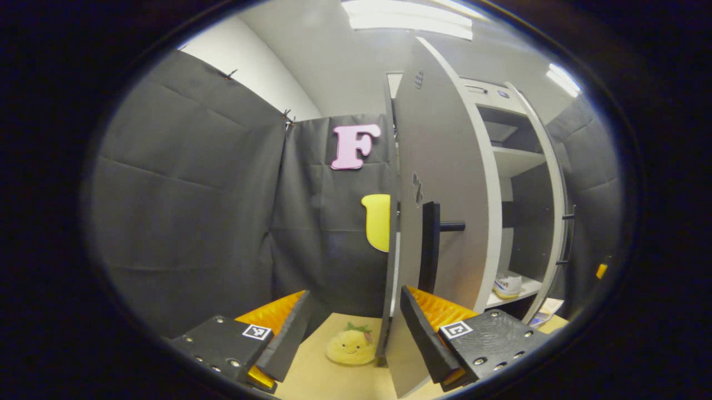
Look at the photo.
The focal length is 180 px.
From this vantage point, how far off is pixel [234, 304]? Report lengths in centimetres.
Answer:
About 58.9cm from the camera.
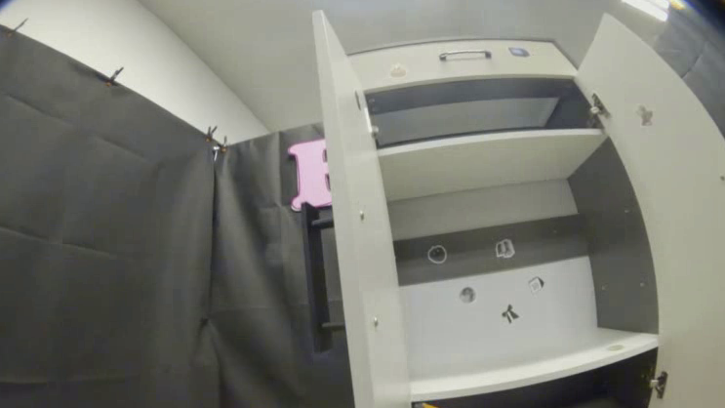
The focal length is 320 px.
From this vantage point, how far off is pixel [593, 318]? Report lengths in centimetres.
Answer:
About 55.8cm from the camera.
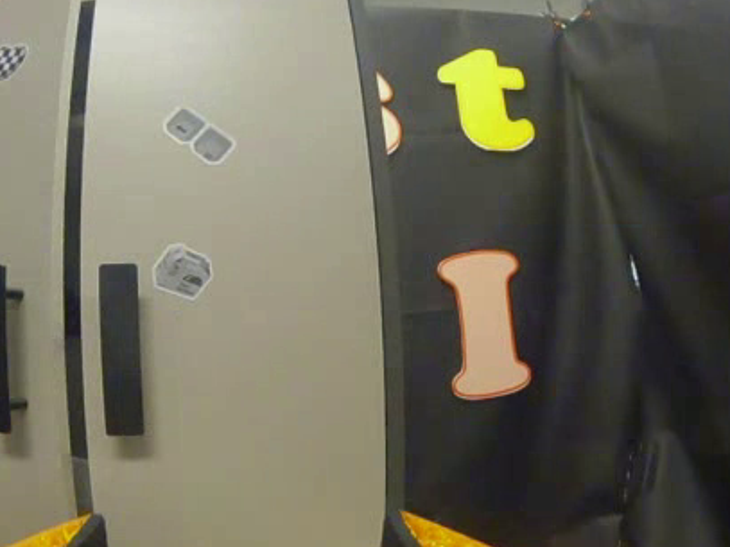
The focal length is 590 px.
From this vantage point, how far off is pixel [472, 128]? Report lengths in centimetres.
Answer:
About 117.4cm from the camera.
